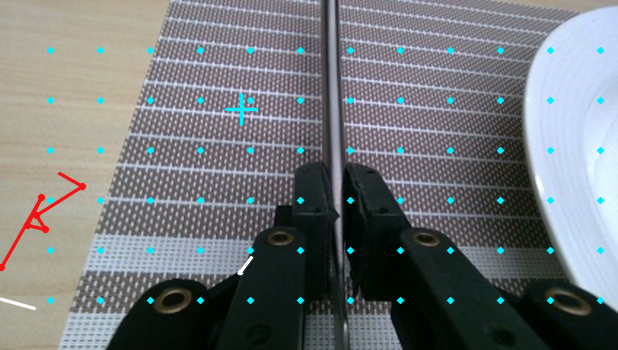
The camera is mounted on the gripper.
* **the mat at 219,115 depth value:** 12.4 centimetres
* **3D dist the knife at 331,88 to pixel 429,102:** 6.4 centimetres
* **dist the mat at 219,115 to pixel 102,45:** 6.1 centimetres
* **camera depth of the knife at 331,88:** 10.2 centimetres
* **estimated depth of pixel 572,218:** 8.9 centimetres
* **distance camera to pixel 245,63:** 13.9 centimetres
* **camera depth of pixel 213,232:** 10.4 centimetres
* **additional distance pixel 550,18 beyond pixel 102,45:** 6.1 centimetres
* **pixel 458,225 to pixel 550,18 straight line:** 16.6 centimetres
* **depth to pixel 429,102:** 14.4 centimetres
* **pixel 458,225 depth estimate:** 11.8 centimetres
